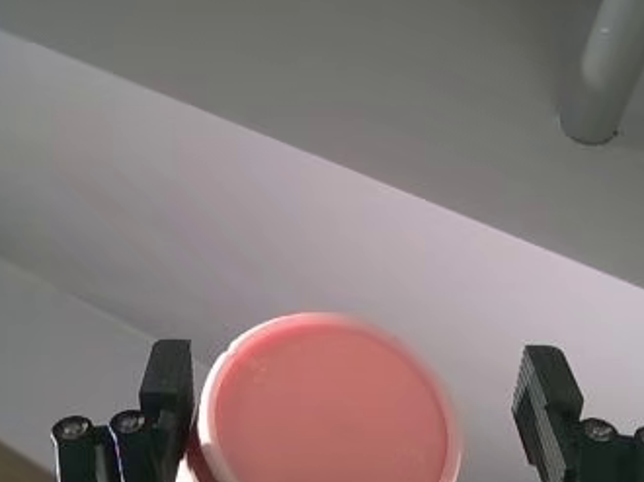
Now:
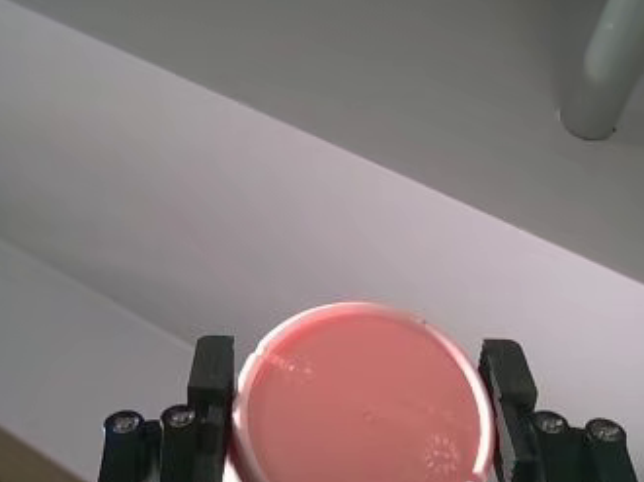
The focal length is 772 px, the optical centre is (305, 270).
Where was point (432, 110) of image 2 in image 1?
[428, 121]
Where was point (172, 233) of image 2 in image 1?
[176, 253]
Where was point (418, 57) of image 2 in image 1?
[413, 68]
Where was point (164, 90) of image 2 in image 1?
[159, 113]
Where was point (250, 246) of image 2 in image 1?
[254, 264]
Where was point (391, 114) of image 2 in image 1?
[387, 127]
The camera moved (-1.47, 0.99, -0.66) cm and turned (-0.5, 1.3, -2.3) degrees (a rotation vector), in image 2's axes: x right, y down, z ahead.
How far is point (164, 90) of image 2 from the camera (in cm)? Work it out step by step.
Match in image 1: (159, 113)
Lens distortion: small
Corrected for the turn = (159, 113) rotated by (0.5, -1.3, 2.3) degrees = (147, 99)
Shift in x = 147 - 164 = -17 px
Pixels from centre = 147 - 305 = -158 px
Depth = (focal length * move right - pixels from centre * move ahead) / shift = (772 * (-1.47) - (-158) * (-0.66)) / (-17) = (-1134.84 - 104.28) / (-17) = -1239.12 / (-17) = 72.9 cm
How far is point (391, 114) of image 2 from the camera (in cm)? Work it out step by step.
Match in image 1: (387, 127)
Lens distortion: small
Corrected for the turn = (387, 127) rotated by (0.5, -1.3, 2.3) degrees = (375, 123)
Shift in x = 375 - 391 = -16 px
Pixels from centre = 375 - 305 = 70 px
Depth = (focal length * move right - pixels from centre * move ahead) / shift = (772 * (-1.47) - 70 * (-0.66)) / (-16) = (-1134.84 - (-46.2)) / (-16) = -1088.64 / (-16) = 68.0 cm
